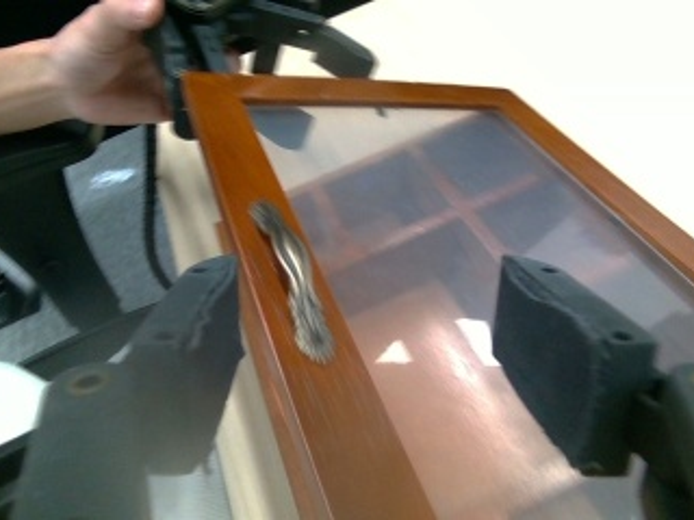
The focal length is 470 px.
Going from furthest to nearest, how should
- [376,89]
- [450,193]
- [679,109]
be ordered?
[679,109] → [376,89] → [450,193]

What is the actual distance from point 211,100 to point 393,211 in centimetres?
9.6

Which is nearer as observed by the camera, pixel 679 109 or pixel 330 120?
pixel 330 120

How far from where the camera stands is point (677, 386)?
66 millimetres

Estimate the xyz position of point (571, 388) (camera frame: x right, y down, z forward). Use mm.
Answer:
(36, 21, 78)

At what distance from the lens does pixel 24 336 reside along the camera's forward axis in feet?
4.012

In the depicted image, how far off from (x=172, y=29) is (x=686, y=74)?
0.364 m

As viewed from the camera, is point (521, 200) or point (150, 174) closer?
point (521, 200)

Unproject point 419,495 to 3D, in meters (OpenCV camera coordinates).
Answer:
(0.014, 0.046, 0.092)

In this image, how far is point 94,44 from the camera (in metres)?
0.280

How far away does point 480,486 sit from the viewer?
0.339ft

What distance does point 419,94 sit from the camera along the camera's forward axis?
25.8 centimetres

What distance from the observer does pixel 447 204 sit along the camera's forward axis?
0.676ft

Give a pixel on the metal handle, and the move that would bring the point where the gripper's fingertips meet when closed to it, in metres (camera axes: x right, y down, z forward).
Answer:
(296, 284), offset (-0.018, 0.001, 0.018)

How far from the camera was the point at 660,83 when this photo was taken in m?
0.360

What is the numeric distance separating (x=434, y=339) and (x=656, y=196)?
23.2 cm

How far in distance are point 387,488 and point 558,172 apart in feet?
0.668

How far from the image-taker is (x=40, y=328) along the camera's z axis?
122.9cm
